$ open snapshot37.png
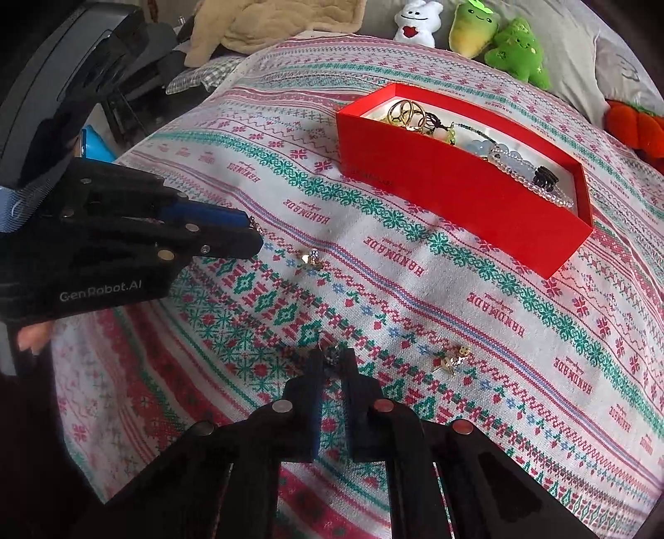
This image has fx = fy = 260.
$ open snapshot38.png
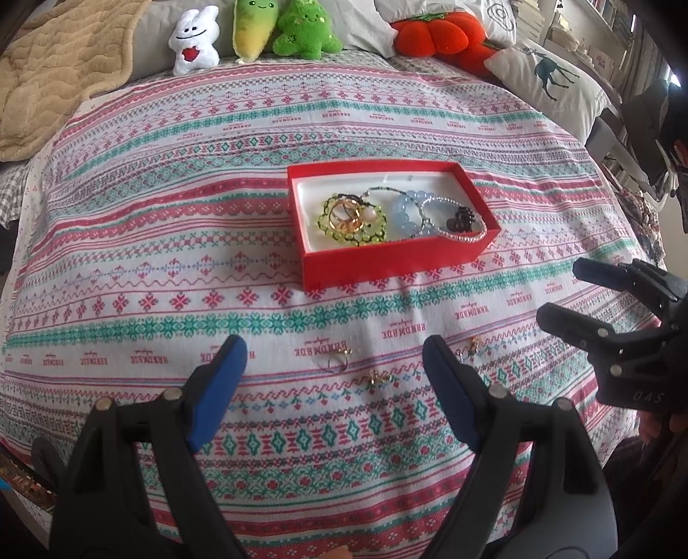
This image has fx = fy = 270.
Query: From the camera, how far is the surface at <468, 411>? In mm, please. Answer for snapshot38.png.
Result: 67
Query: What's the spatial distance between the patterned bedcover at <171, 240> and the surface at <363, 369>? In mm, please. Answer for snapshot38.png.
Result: 205
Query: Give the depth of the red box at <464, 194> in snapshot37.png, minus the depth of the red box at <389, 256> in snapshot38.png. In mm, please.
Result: -64
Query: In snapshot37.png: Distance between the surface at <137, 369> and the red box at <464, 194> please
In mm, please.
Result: 228
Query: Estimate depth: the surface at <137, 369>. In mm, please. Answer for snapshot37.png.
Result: 117
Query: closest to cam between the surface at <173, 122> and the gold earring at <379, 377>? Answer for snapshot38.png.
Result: gold earring at <379, 377>
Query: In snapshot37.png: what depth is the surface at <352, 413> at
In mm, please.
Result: 76
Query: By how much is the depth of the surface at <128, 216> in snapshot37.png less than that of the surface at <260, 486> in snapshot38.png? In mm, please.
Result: 21
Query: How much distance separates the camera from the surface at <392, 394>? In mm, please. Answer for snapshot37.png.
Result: 113
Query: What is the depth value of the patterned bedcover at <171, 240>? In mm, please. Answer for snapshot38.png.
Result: 215
